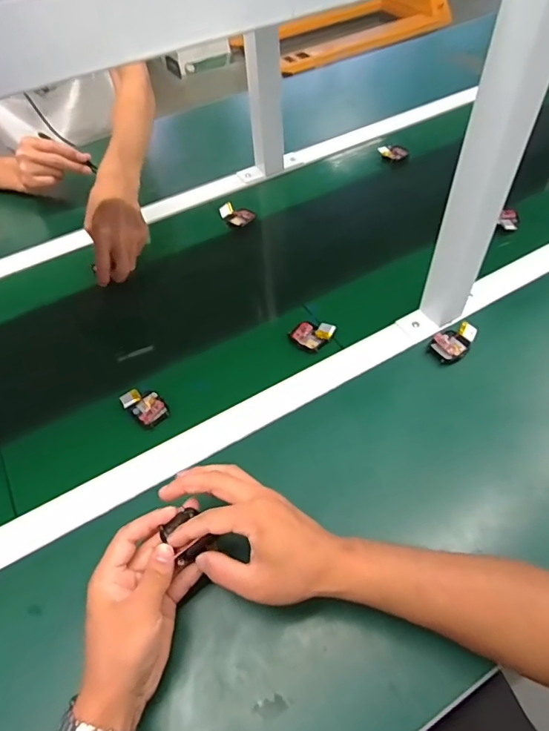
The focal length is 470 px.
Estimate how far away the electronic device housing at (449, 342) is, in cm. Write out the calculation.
Edges: (471, 324), (437, 358)
True size ~ 6.0 cm
Size in pixels = sqrt((471 - 437)**2 + (358 - 324)**2) = 48 px
Depth = focal length * true size / size in pixels = 470 * 6.0 / 48 = 58.8 cm
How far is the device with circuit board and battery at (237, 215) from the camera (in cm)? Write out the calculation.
Edges: (219, 208), (252, 221)
True size ~ 5.8 cm
Size in pixels = sqrt((252 - 219)**2 + (221 - 208)**2) = 35 px
Depth = focal length * true size / size in pixels = 470 * 5.8 / 35 = 77.9 cm
